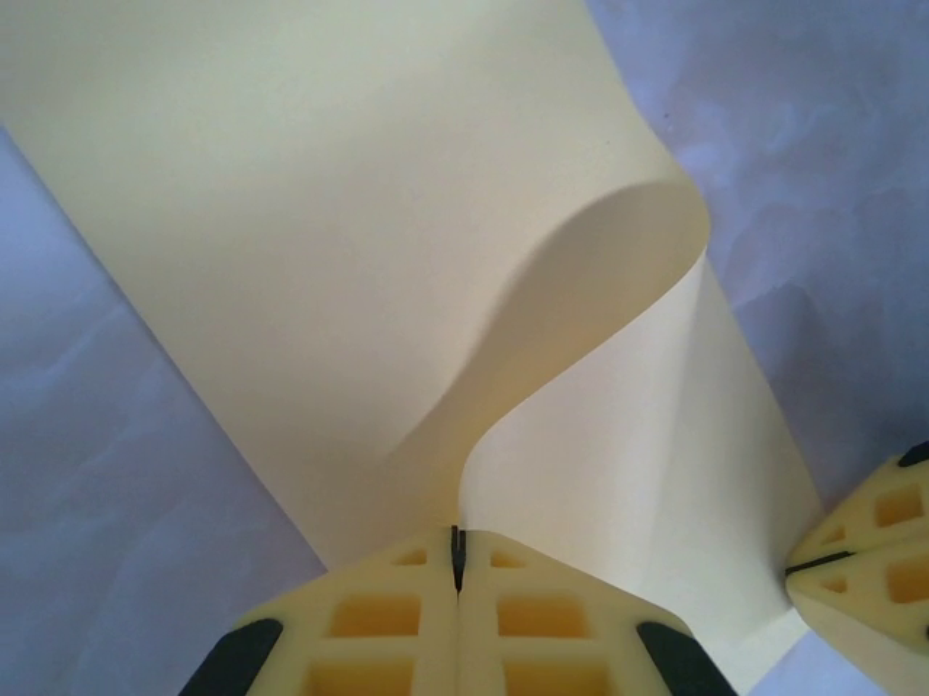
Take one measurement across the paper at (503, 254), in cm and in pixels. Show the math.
True size ~ 10.0 cm
Opposite edges: (238, 447), (659, 142)
Apparent size = sqrt((659 - 238)**2 + (447 - 142)**2) = 520 px
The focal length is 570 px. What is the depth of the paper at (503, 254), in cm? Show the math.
Distance from the camera = focal length * true size / apparent size = 570 * 10.0 / 520 = 11.0 cm
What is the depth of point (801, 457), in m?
0.135
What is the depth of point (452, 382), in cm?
10.5
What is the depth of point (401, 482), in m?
0.103
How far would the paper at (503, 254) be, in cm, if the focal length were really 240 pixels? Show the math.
Distance from the camera = focal length * true size / apparent size = 240 * 10.0 / 520 = 4.6 cm
